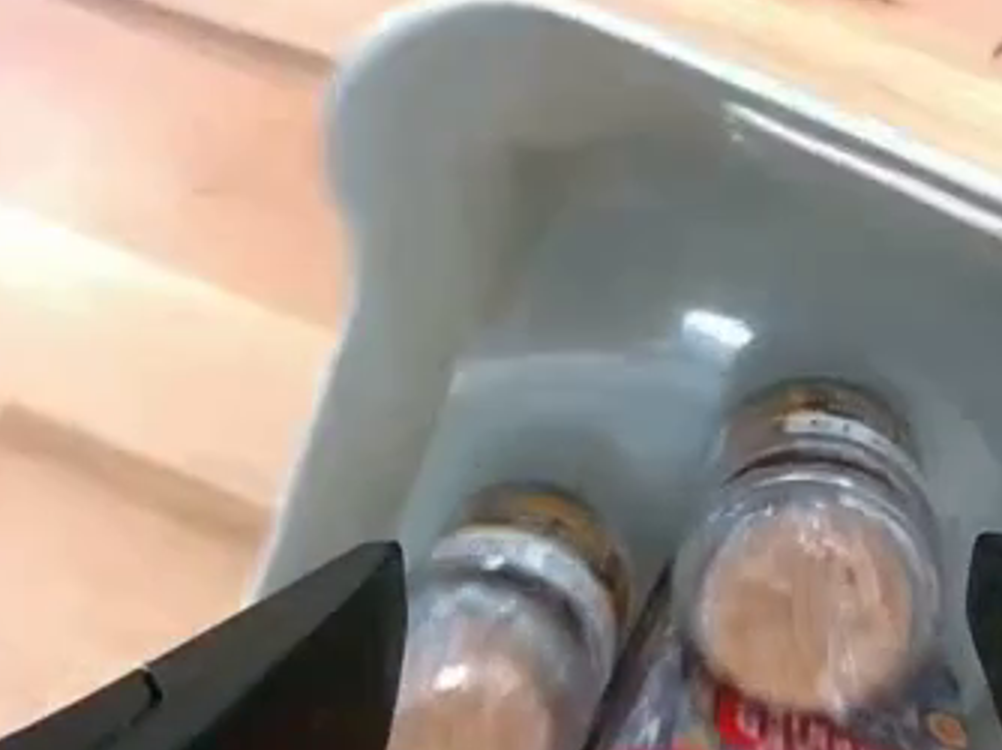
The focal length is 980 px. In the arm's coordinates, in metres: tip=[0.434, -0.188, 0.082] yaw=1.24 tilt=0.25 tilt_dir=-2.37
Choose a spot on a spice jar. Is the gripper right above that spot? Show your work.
Spice jar: at (808, 562)
Spot straight below the gripper: (742, 504)
Error right in the picture ≈ 0.010 m
Error up in the picture ≈ -0.006 m
Picture right, in the arm's axes = (cos(yaw), sin(yaw)) = (cos(1.24), sin(1.24)) = (0.325, 0.946)
Picture up, in the arm's axes = (-sin(yaw), cos(yaw)) = (-0.946, 0.325)
Move = error right · picture right + error up · picture up = 0.010 · (0.325, 0.946) + (-0.006) · (-0.946, 0.325) = (0.009, 0.008) m
Target = tip + move = (0.434, -0.188) + (0.009, 0.008) = (0.443, -0.180) m
Length of the move = √(0.009² + 0.008²) = 0.012 m
Lined up (within 0.02 m)? 0.012 < 0.02, so yes
